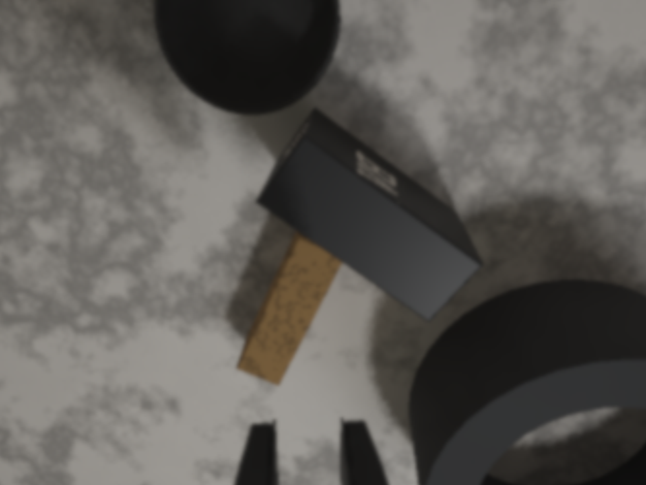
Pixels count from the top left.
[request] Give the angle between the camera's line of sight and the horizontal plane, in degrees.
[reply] 68
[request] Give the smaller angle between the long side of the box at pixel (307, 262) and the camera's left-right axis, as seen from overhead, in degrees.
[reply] 66
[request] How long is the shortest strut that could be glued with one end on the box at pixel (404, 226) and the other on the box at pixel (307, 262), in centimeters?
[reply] 0.6
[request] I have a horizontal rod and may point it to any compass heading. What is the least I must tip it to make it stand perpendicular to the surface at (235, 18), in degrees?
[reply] 90
